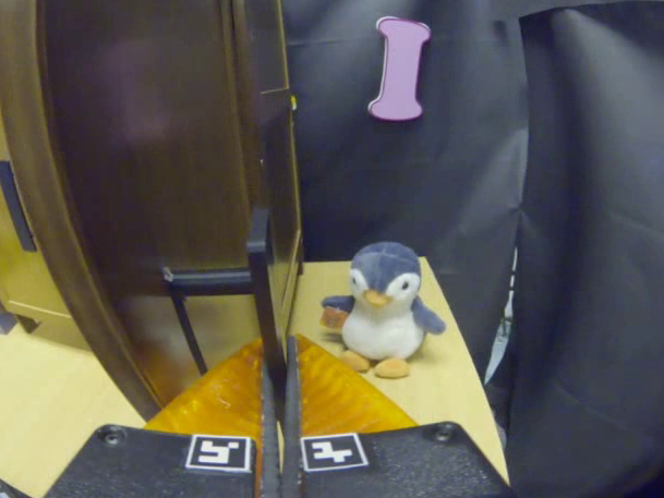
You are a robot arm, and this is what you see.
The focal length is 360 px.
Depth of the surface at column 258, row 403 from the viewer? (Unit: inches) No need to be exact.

~4 in

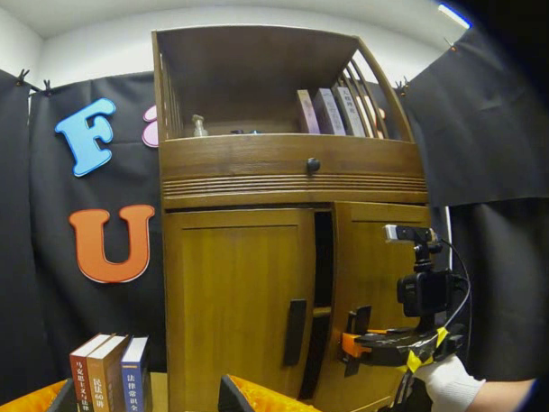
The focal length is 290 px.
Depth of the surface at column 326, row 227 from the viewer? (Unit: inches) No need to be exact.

~21 in

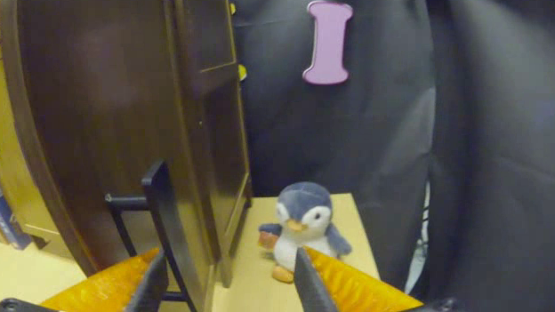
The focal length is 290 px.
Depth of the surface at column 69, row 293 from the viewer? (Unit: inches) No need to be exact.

~3 in

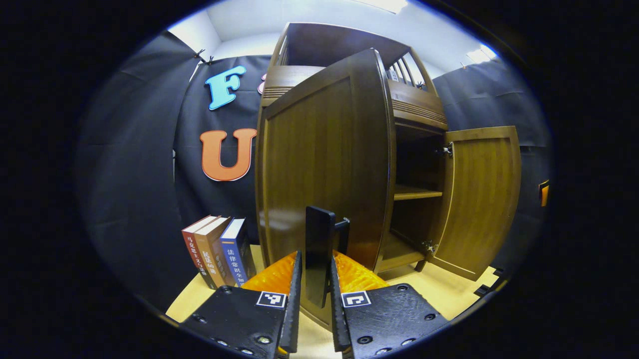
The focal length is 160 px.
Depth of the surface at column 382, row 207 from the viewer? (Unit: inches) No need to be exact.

~5 in

